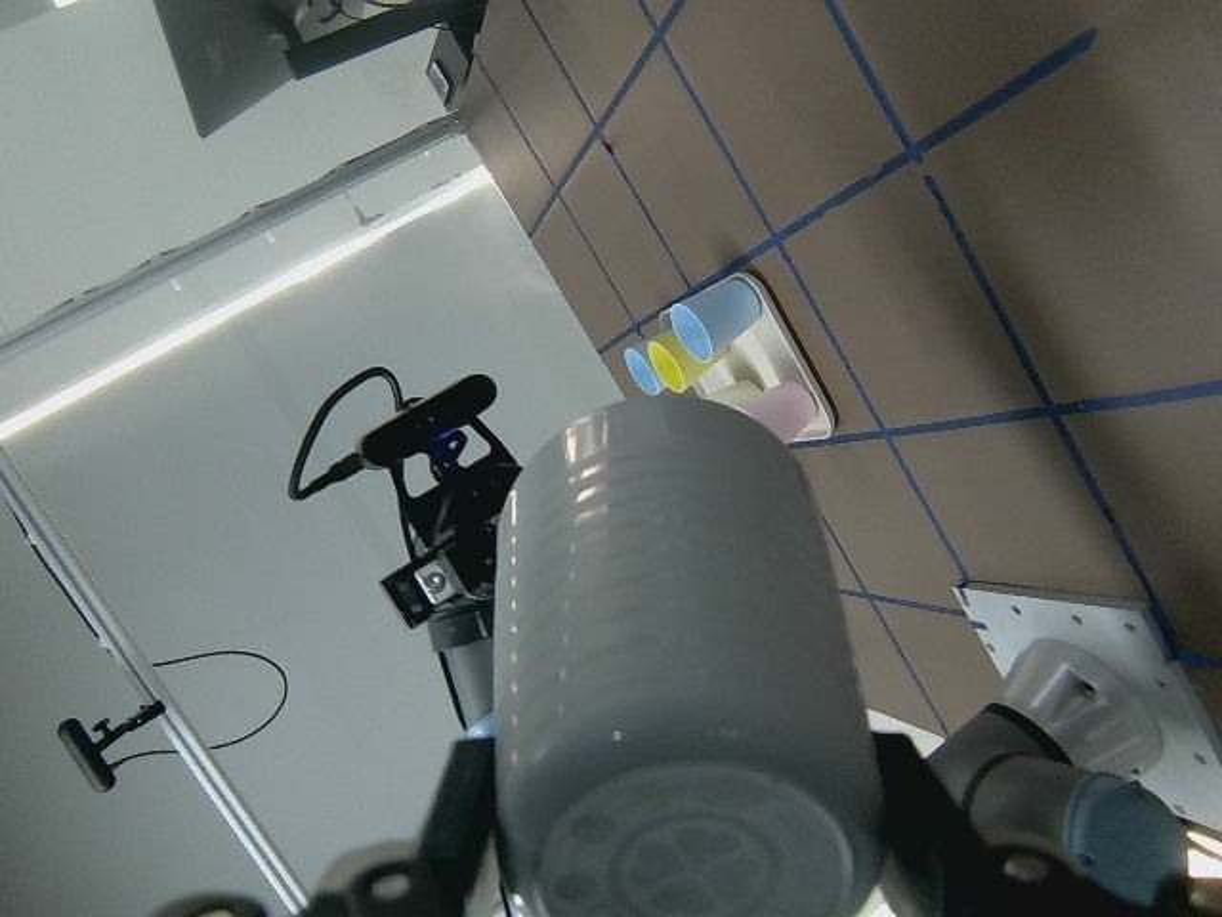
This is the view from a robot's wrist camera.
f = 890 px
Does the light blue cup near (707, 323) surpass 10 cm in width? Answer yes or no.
No.
